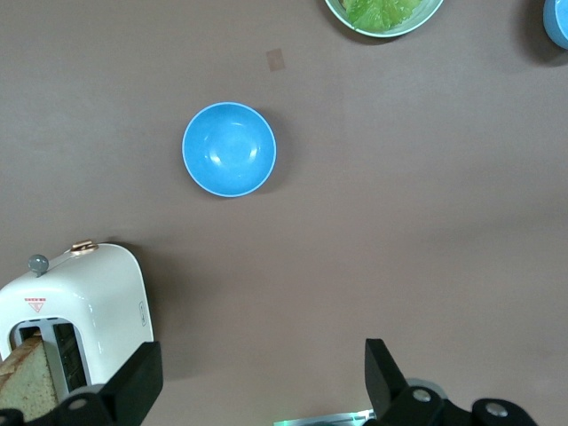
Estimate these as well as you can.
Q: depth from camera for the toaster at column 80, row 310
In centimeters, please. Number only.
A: 42.4
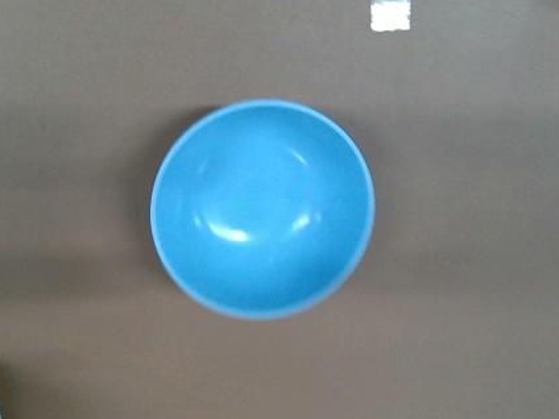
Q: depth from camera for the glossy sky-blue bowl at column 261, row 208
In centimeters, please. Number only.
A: 35.1
